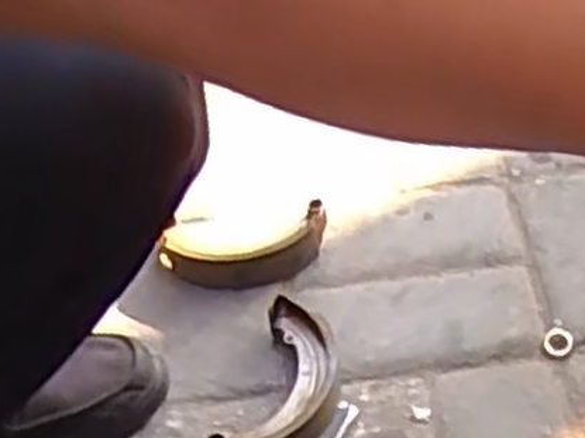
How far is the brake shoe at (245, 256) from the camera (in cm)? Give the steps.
Edges: (157, 260), (324, 233)
Physical size across the line of sight ~ 13.6 cm
Size in pixels = sqrt((324 - 157)**2 + (260 - 233)**2) = 169 px
Focal length ~ 1070 px
Distance = focal length * physical size / size in pixels = 1070 * 13.6 / 169 = 86.1 cm
